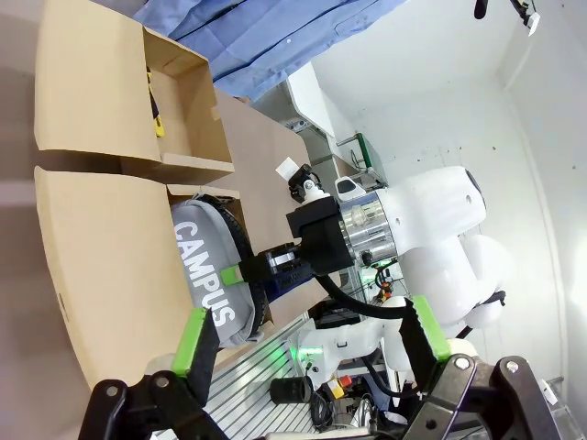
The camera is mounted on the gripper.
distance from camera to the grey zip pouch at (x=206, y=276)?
43.9 cm
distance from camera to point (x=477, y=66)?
282.5 cm
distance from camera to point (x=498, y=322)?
285.1 cm
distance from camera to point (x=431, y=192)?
36.4 cm
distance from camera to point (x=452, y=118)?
320.7 cm
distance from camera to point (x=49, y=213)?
22.8 cm
